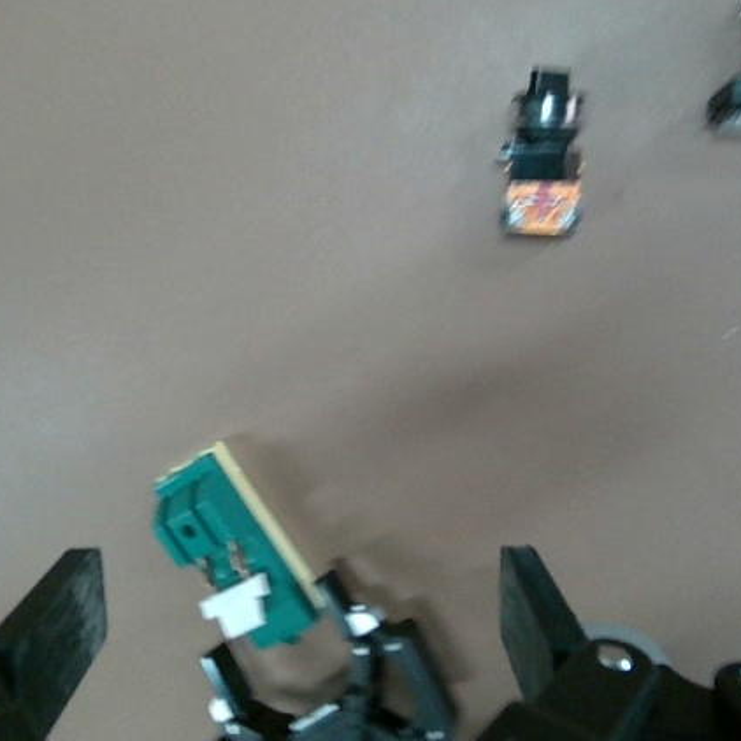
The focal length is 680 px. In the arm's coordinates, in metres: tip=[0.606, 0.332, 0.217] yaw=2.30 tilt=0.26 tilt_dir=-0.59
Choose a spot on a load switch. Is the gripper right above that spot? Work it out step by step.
Load switch: at (220, 538)
Where the gripper would land: (422, 359)
Gap right in the picture ≈ -0.103 m
Gap up in the picture ≈ -0.094 m
Picture right, in the arm's axes = (cos(yaw), sin(yaw)) = (cos(2.30), sin(2.30)) = (-0.666, 0.746)
Picture up, in the arm's axes = (-sin(yaw), cos(yaw)) = (-0.746, -0.666)
Move = gap right × picture right + gap up × picture up = -0.103 × (-0.666, 0.746) + (-0.094) × (-0.746, -0.666) = (0.139, -0.014) m
Target = tip + move = (0.606, 0.332) + (0.139, -0.014) = (0.745, 0.318) m
Distance to move = √(0.139² + (-0.014)²) = 0.140 m
Lined up (within 0.02 m)? 0.140 ≥ 0.02, so no
